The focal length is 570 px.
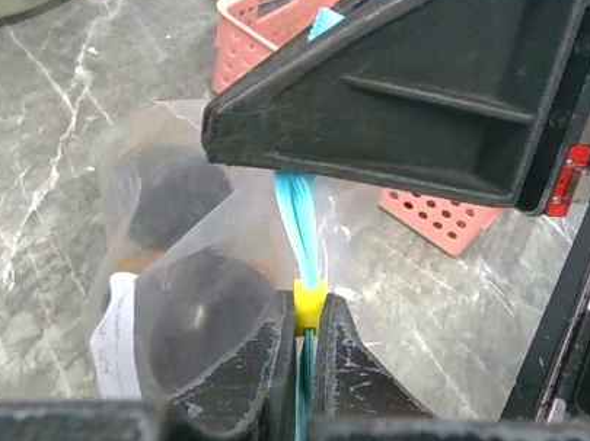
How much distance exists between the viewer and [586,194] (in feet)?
0.468

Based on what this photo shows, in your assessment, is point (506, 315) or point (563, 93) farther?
point (506, 315)

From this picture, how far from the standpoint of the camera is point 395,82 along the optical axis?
0.138 metres

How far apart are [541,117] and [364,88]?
0.148ft

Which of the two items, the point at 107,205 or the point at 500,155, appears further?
the point at 107,205

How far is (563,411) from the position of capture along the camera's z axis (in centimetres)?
41.8

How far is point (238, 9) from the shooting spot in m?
0.484

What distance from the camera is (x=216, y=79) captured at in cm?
51.4

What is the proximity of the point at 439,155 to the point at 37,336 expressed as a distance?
27.9cm

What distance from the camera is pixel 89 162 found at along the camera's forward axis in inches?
17.09

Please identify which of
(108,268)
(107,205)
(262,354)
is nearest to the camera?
(262,354)

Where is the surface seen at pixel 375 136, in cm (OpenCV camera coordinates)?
(2.0, -2.1, 14.3)

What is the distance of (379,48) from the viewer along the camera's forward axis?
0.135 meters

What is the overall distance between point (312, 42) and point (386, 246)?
0.351m

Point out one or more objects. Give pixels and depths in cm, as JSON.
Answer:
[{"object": "yellow slider", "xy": [308, 302], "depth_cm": 13.7}, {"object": "blue zip strip", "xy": [297, 224], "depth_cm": 14.6}]

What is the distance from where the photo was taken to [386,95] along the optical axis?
14.0 centimetres

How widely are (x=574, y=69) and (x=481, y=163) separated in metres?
0.033

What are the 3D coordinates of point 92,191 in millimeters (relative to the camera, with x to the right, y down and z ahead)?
(-143, -20, 417)
